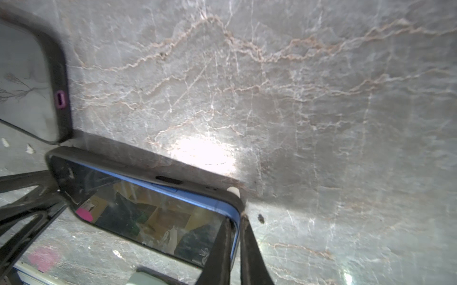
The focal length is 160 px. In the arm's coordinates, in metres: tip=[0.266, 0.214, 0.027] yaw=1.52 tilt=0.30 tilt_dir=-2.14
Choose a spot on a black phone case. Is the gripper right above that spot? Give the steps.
Black phone case: pixel (54, 57)
Going straight down, the gripper lands at: (234, 221)
Error right in the image ≈ -0.117 m
Error up in the image ≈ 0.090 m
Image right, in the arm's axes = (cos(yaw), sin(yaw)) = (cos(1.52), sin(1.52)) = (0.051, 0.999)
Image up, in the arm's axes = (-sin(yaw), cos(yaw)) = (-0.999, 0.051)
Move = error right · image right + error up · image up = -0.117 · (0.051, 0.999) + 0.090 · (-0.999, 0.051) = (-0.096, -0.112) m
Target = tip + move = (0.266, 0.214) + (-0.096, -0.112) = (0.170, 0.102) m
Distance to move = √((-0.096)² + (-0.112)²) = 0.148 m
Lined up (within 0.02 m)? 0.148 ≥ 0.02, so no
